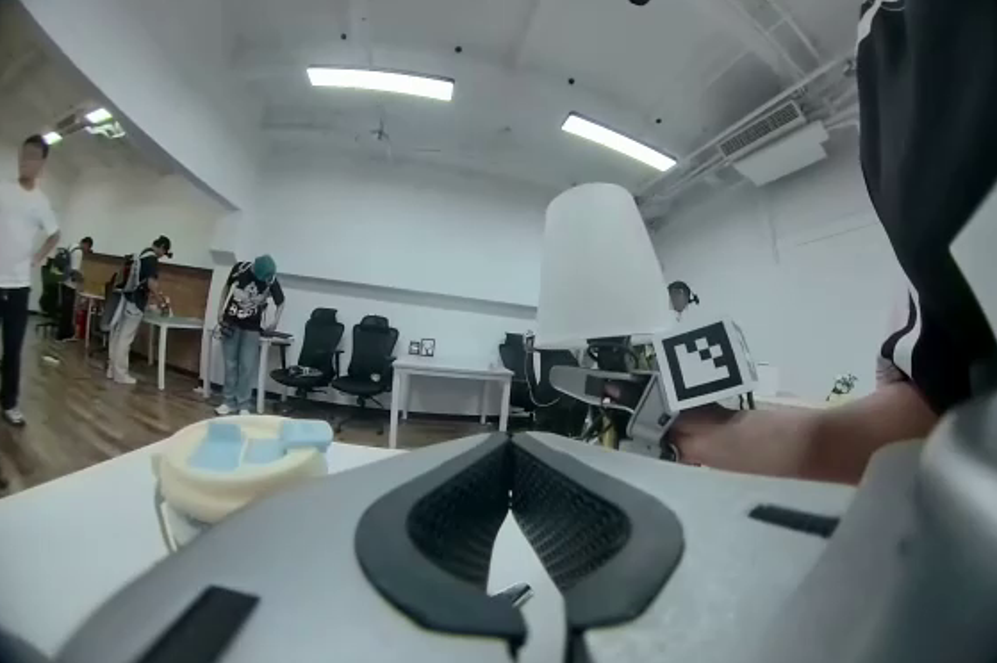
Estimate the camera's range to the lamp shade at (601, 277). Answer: 24 centimeters
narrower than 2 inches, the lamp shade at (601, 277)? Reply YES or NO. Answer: NO
